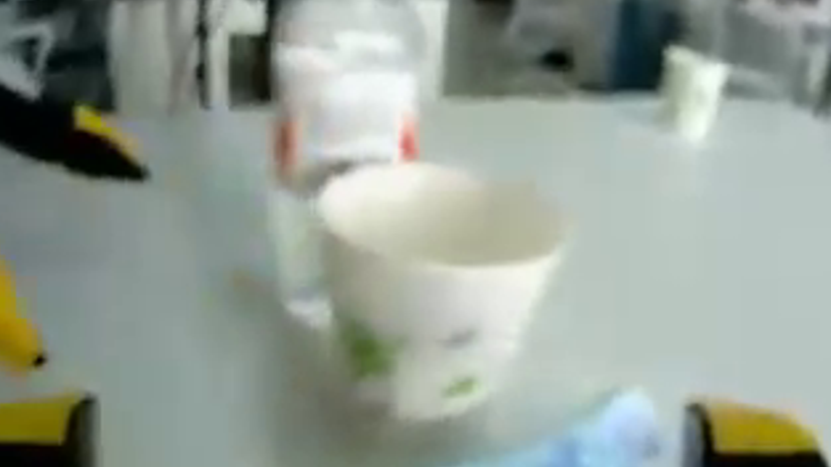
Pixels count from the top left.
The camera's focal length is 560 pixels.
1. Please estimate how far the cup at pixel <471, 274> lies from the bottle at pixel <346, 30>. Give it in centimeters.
approximately 9.8 centimetres
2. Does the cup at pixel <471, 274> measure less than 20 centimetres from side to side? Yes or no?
yes
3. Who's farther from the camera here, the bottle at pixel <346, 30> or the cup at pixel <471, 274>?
the bottle
